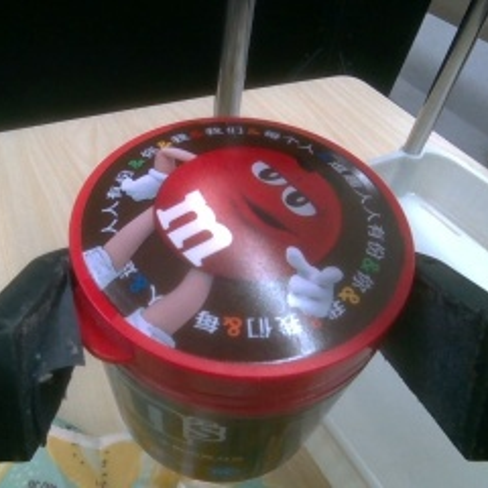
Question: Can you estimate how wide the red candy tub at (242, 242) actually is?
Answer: Probably around 2.5 in.

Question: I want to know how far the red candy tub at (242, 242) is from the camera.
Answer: Estimated at 3.2 in.

